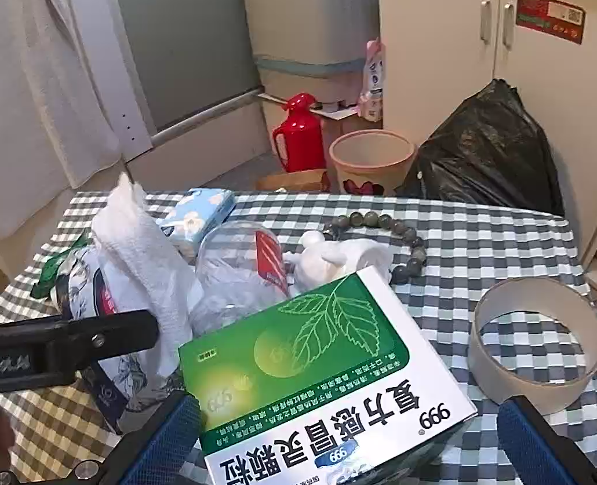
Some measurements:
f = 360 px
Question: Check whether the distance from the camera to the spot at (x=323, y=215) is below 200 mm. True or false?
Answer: False.

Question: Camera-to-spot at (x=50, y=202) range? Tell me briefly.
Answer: Around 1048 mm.

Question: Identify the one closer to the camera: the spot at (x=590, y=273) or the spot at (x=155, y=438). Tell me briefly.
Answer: The spot at (x=155, y=438).

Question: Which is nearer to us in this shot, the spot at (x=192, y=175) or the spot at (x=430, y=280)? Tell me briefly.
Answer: Looks like the spot at (x=430, y=280).

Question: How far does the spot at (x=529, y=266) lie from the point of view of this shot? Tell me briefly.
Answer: The depth is 223 mm.

